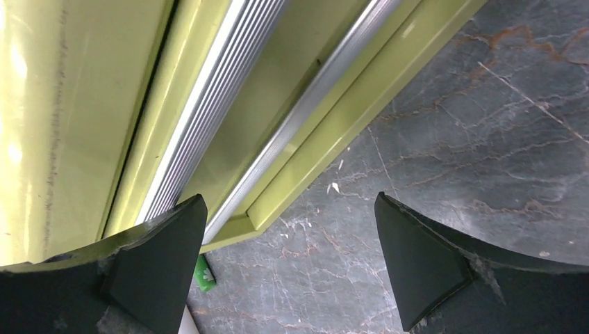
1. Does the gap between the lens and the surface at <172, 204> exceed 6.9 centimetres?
Yes
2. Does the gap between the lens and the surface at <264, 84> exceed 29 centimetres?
No
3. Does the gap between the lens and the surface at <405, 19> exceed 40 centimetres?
No
